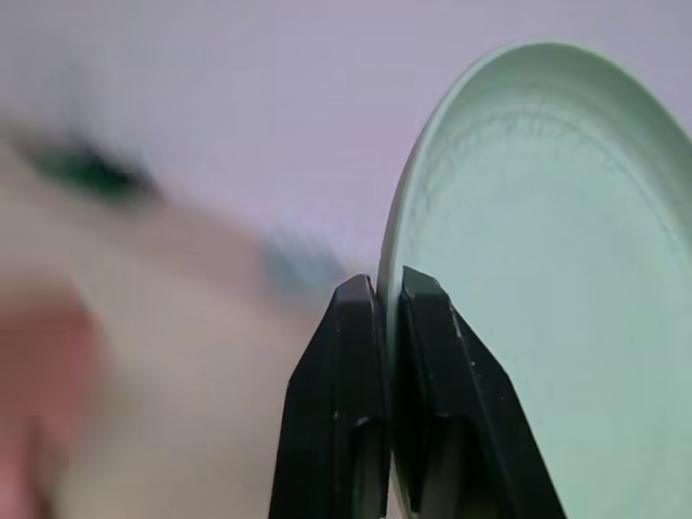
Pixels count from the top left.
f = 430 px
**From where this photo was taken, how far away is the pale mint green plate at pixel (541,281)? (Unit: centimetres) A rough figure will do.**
14

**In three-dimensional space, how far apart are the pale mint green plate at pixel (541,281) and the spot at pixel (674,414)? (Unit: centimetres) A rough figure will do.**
8

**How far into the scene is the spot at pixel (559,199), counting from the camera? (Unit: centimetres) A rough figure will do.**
15

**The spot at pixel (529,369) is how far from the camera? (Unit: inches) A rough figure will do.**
5

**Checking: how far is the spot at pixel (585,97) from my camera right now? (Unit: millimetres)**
156

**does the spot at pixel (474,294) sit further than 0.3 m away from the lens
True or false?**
false

